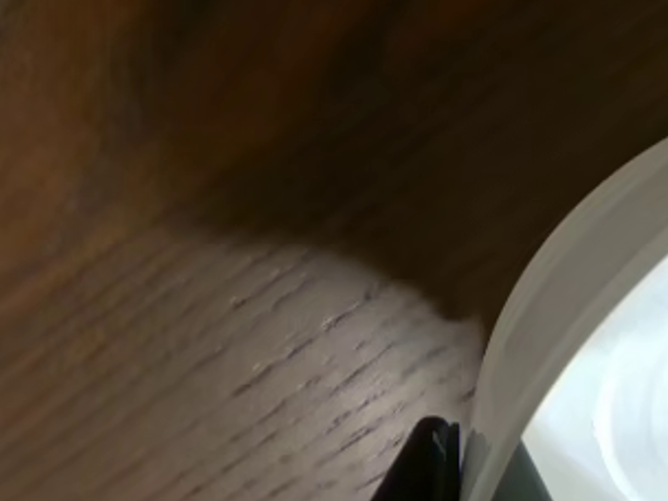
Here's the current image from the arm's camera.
Operator: distance from camera to the spot at pixel column 102, row 58?
Robot: Approximately 10.6 cm.
Operator: What's the distance to the spot at pixel column 583, row 495 from the camera position?
Robot: Approximately 11.6 cm.
Operator: Camera distance of the spot at pixel column 280, row 458?
Robot: Approximately 12.7 cm.
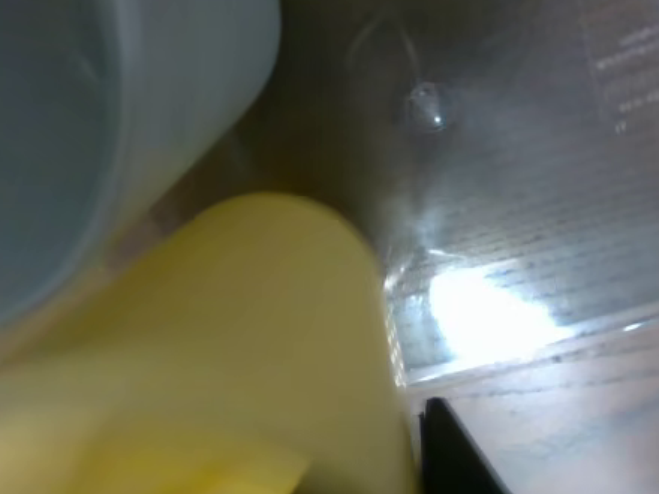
Operator: distance from camera to the spot at pixel column 527, row 42?
Robot: Approximately 11.3 cm.
Operator: What's the distance to the spot at pixel column 346, row 201 from the camera position?
Robot: Approximately 13.8 cm.
Operator: Camera distance of the spot at pixel column 610, row 427?
Robot: Approximately 15.3 cm.
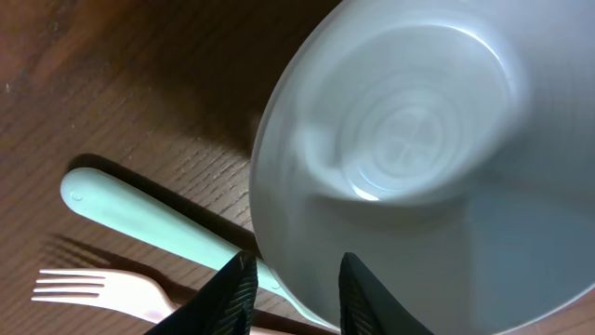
Operator: distance from camera to the white bowl seen at column 419, row 140?
Robot: Approximately 11.8 cm.
Operator: What's the distance to the spot at pixel column 398, row 213 from the camera position?
Robot: Approximately 12.9 cm.
Operator: Camera distance of the spot at pixel column 536, row 180?
Robot: Approximately 10.9 cm.
